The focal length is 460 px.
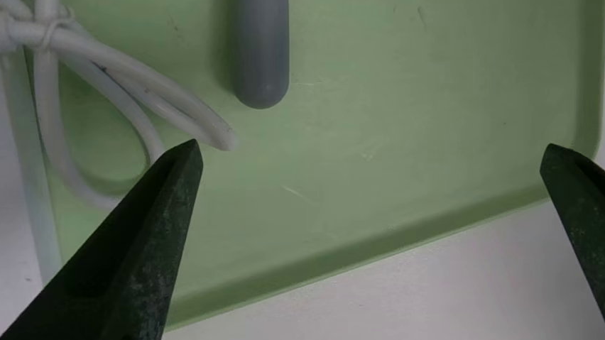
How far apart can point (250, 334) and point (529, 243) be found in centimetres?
18.0

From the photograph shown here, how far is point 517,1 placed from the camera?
230mm

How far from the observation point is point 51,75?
14.5 cm

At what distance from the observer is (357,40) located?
209 millimetres

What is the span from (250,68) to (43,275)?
104mm

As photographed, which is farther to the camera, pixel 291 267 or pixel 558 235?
pixel 558 235

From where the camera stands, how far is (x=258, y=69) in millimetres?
178

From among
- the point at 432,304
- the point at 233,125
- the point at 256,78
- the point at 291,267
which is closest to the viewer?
the point at 256,78

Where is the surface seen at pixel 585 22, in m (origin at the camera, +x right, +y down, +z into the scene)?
(0.159, -0.083, 0.244)

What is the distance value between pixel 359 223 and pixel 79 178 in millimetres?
129

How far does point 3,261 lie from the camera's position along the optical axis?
0.158 metres

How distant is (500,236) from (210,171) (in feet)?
0.585

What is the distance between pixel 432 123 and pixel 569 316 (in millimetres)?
195

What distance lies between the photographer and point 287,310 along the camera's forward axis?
236 millimetres

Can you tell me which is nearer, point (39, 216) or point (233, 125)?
point (39, 216)

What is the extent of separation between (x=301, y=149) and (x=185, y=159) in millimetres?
103

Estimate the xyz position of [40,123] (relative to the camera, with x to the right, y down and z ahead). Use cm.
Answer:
(-8.3, -1.5, 15.1)

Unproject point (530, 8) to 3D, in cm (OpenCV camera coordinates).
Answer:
(12.1, -8.6, 23.3)

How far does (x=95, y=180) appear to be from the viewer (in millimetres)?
188

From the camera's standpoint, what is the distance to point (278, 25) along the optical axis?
17.8 centimetres

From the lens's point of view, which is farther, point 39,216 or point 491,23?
point 491,23

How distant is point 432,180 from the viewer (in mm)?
241

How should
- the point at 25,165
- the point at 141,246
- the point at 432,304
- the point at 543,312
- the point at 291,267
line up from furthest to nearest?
1. the point at 543,312
2. the point at 432,304
3. the point at 291,267
4. the point at 25,165
5. the point at 141,246
